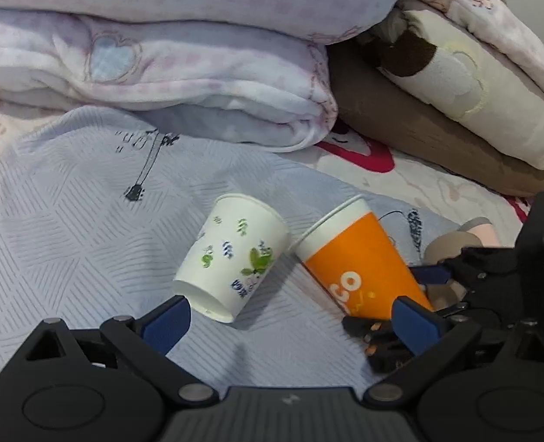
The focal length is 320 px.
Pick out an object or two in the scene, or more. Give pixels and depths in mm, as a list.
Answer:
- white leaf-print cup [233, 264]: 215 mm
- grey-blue cloth [68, 259]: 221 mm

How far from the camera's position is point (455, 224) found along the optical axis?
1.445 ft

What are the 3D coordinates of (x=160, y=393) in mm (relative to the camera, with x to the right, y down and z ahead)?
(-25, 38, 61)

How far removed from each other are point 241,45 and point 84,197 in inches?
8.62

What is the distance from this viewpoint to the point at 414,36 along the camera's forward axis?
374 millimetres

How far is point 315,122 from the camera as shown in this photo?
387 mm

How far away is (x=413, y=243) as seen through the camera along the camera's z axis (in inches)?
14.83

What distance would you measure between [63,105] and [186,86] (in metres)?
0.16

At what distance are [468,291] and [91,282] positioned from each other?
10.86 inches

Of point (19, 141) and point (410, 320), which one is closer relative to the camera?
point (410, 320)

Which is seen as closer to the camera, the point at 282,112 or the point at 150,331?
the point at 150,331

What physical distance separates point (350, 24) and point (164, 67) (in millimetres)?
204

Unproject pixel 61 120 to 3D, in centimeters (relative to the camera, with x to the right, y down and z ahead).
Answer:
(-22.8, -10.8, 28.3)

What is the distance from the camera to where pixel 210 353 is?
0.22 metres

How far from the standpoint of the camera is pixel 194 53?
0.30m

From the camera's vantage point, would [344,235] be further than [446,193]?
No

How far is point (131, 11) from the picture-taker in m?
0.26

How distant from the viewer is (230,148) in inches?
13.28
